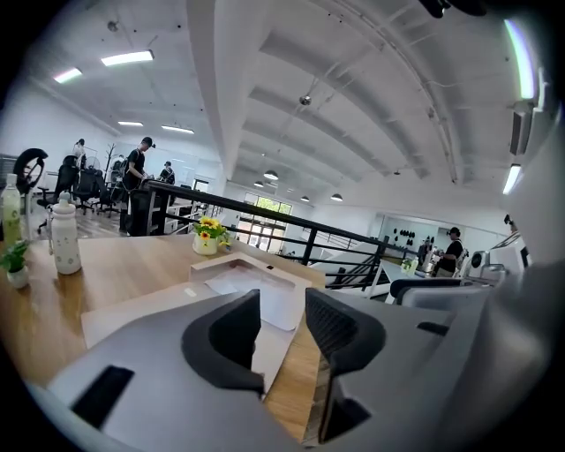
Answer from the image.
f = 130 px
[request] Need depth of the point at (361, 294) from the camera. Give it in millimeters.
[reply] 1880 mm
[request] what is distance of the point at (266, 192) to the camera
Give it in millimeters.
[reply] 6080 mm
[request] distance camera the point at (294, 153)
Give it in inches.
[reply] 193.8 in
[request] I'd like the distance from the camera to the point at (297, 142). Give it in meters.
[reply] 4.400 m
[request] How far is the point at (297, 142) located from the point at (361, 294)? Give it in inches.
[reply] 195.6 in
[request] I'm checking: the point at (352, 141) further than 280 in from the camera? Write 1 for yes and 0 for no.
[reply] 0
